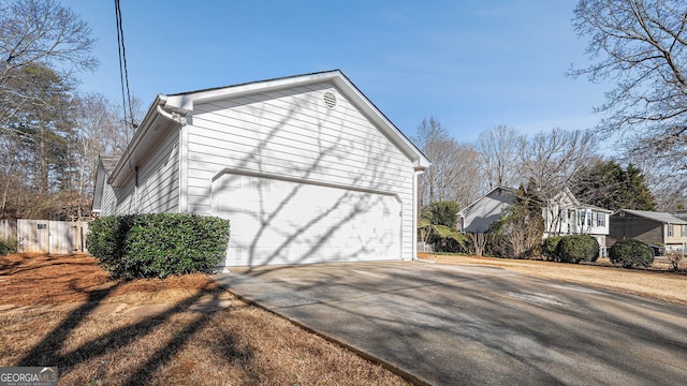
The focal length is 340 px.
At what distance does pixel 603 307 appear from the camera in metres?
4.98

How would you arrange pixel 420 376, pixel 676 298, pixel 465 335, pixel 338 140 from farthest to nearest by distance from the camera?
pixel 338 140 > pixel 676 298 > pixel 465 335 > pixel 420 376

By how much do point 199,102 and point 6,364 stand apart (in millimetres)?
5292

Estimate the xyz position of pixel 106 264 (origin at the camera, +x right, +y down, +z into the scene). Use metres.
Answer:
(-4.20, 1.27, 6.11)

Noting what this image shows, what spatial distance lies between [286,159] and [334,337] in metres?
5.59

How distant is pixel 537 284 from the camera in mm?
6566

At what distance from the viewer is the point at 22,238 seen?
46.1 ft

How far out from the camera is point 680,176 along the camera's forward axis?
14.1 m

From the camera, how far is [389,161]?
1053 cm

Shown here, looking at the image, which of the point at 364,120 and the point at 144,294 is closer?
the point at 144,294

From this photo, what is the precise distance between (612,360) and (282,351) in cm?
282

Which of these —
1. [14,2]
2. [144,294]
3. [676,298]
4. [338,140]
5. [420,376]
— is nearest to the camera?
[420,376]

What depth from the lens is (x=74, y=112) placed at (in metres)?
23.1

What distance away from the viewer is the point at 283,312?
150 inches

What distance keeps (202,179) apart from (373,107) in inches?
203

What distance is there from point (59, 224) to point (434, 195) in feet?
92.3

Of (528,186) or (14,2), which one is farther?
(528,186)

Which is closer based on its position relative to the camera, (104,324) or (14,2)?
(104,324)

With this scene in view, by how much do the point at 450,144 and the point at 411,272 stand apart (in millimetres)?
28123

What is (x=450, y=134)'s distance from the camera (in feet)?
110

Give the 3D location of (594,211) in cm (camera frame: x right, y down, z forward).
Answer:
(2311, 173, 3177)

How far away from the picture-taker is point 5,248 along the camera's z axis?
12422 millimetres

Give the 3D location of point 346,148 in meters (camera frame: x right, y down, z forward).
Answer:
(0.07, -1.22, 9.46)
